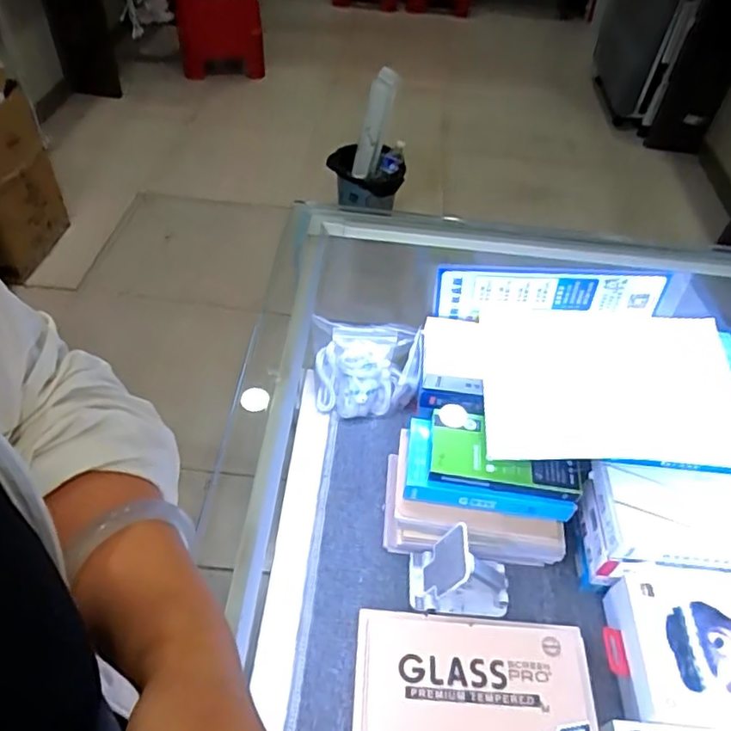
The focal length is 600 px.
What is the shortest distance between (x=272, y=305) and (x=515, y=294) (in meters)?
1.214

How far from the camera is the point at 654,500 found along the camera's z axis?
63.5 cm

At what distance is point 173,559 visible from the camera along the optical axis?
0.259m

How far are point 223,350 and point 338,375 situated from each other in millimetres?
1334

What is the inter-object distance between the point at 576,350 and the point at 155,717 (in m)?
0.736

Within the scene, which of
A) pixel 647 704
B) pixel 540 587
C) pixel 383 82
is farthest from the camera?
pixel 383 82

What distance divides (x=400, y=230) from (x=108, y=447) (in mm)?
465

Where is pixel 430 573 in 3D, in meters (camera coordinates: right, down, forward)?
(0.071, 0.227, 0.653)

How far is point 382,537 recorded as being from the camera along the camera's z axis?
27.88 inches

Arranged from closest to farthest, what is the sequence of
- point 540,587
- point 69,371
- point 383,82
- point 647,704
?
point 69,371, point 647,704, point 540,587, point 383,82

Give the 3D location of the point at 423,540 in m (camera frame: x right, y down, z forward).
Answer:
(0.066, 0.199, 0.681)

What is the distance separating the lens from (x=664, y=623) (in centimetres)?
60.7

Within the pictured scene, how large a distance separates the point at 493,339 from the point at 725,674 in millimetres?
447

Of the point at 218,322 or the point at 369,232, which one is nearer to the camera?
the point at 369,232

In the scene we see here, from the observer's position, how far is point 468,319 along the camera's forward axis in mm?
789

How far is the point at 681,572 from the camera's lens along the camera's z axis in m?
0.618

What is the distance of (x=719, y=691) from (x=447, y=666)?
263 millimetres

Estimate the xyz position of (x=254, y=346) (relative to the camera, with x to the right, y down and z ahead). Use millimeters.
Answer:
(-379, -66, 2036)

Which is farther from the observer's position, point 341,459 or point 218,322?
point 218,322

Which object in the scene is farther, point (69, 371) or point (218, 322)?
point (218, 322)

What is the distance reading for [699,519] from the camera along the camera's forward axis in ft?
2.050

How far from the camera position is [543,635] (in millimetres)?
576

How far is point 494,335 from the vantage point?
815 mm
